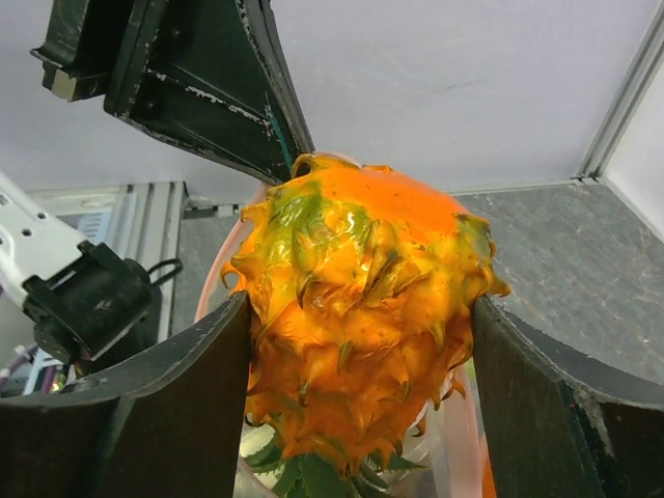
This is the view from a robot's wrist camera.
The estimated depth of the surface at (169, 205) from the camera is 67 centimetres.
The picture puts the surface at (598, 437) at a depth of 6 centimetres.
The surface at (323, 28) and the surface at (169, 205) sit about 32 centimetres from each other.
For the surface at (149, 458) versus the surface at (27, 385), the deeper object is the surface at (27, 385).
